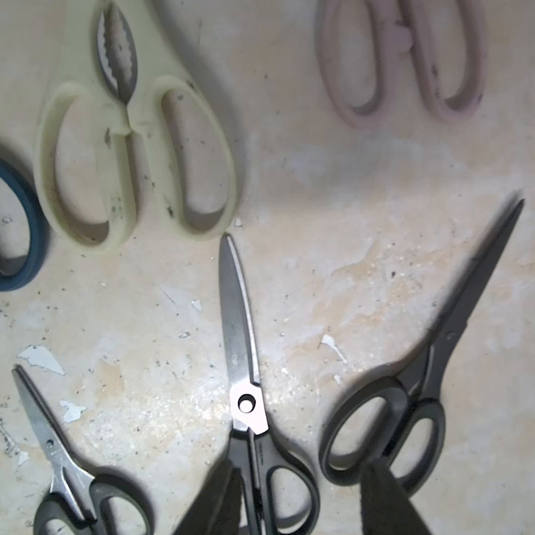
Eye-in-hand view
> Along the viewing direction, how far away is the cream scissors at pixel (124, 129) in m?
around 0.148 metres
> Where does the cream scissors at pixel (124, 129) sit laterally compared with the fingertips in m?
0.071 metres to the left
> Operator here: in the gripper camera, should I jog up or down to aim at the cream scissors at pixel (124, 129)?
up
